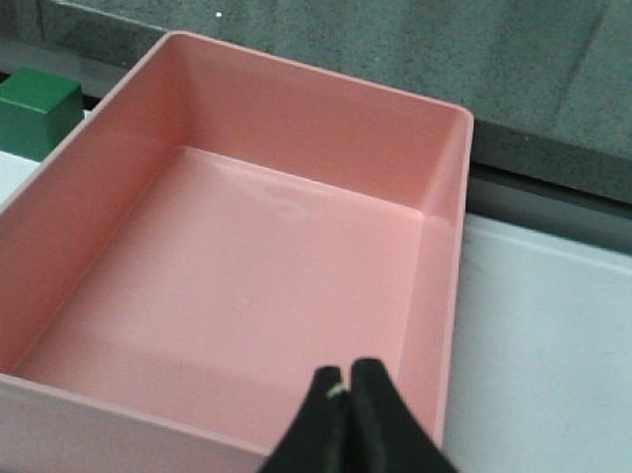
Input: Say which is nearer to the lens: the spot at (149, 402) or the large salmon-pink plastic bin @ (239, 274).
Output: The spot at (149, 402)
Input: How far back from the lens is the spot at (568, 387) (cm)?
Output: 45.4 centimeters
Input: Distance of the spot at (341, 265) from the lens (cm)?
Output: 49.9 centimeters
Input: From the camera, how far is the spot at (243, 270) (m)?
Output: 0.477 meters
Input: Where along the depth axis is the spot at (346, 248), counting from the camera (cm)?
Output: 51.2 centimeters
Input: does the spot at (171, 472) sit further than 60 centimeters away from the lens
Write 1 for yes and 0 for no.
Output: 0
